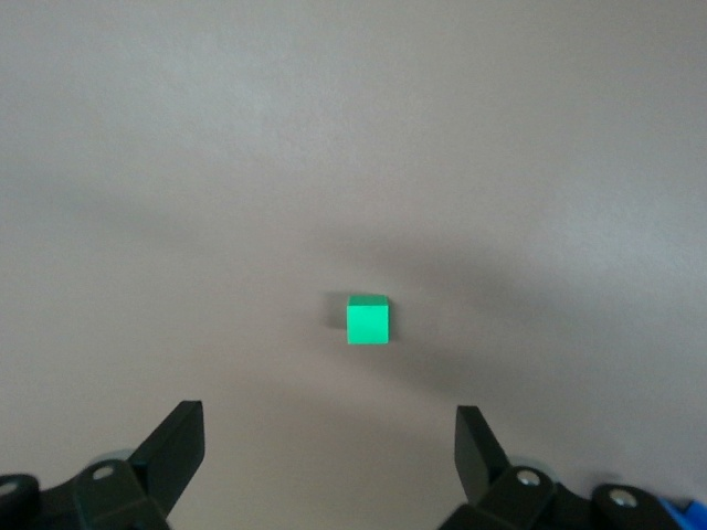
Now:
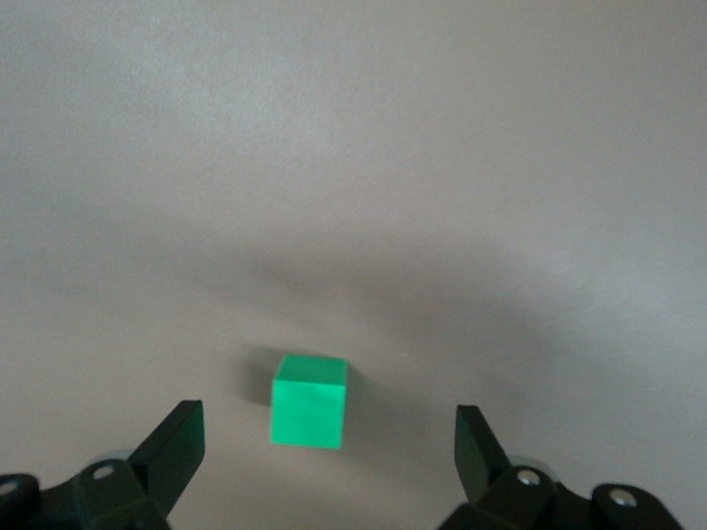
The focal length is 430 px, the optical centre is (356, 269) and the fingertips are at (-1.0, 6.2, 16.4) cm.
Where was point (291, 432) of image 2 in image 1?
[361, 335]
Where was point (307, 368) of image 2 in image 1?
[364, 300]
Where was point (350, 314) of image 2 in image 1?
[386, 271]
